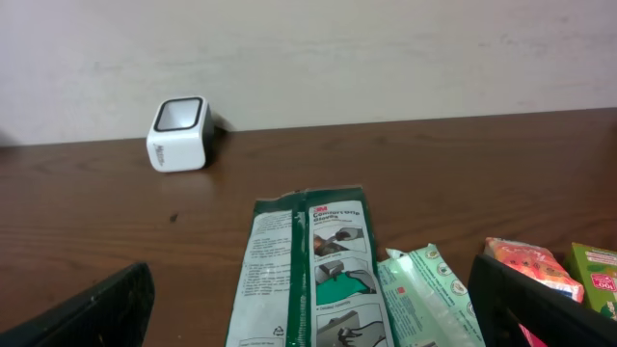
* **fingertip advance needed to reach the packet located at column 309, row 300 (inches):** 4.9
